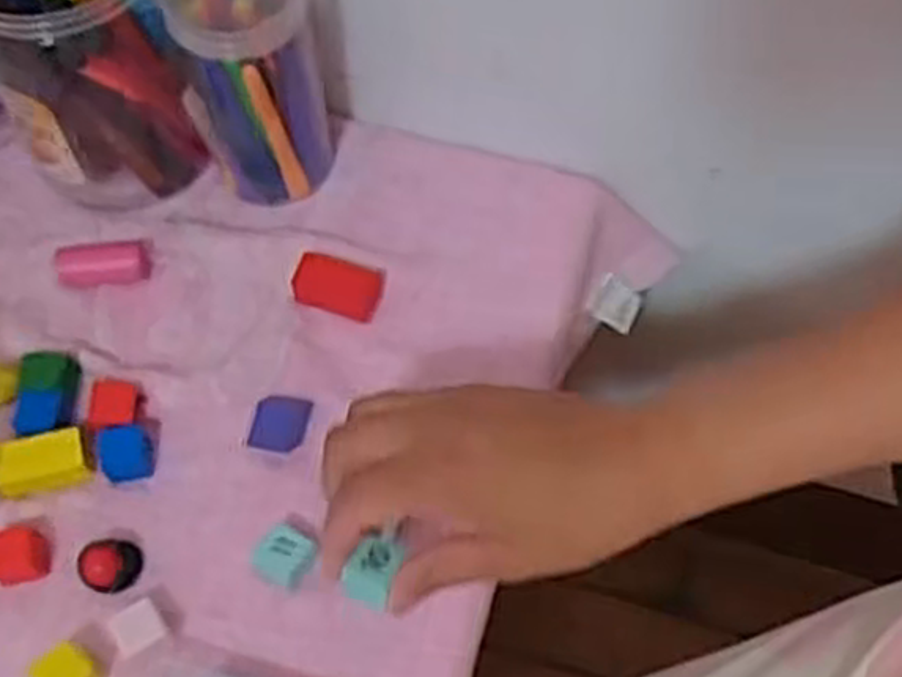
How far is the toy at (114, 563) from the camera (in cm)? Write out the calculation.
Opposite edges: (76, 565), (144, 565)
True span: about 3.2 cm
Span in pixels = 144 - 76 = 68 px
Focal length: about 1170 px
Distance = focal length * true span / span in pixels = 1170 * 3.2 / 68 = 55.1 cm
